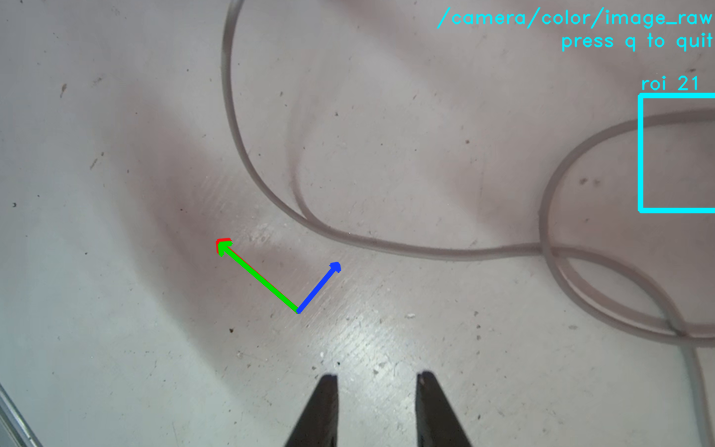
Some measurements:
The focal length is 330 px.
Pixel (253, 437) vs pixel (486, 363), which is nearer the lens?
It looks like pixel (486, 363) is nearer.
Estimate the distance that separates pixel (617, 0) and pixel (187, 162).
It's about 241 millimeters.
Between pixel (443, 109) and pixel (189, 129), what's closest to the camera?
Pixel (443, 109) is closer to the camera.
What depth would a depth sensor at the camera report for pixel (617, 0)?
It's roughly 130 millimeters from the lens.
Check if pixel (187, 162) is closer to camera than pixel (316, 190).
no
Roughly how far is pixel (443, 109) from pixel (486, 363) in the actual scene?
That's roughly 121 millimeters.
